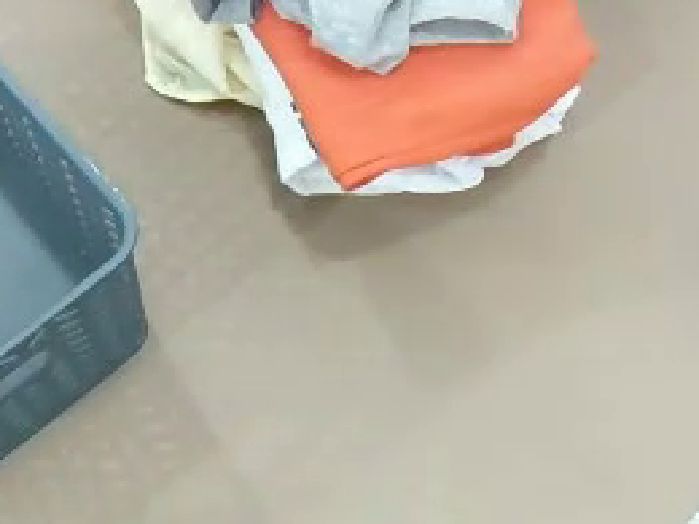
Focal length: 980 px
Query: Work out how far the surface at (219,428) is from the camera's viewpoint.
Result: 20.3 inches
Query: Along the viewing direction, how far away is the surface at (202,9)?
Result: 20.7 inches
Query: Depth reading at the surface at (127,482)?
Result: 19.7 inches
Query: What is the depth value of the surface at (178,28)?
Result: 22.6 inches
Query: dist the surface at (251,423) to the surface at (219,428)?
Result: 0.7 inches
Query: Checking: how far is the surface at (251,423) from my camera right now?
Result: 20.5 inches
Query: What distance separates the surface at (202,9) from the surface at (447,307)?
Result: 8.5 inches
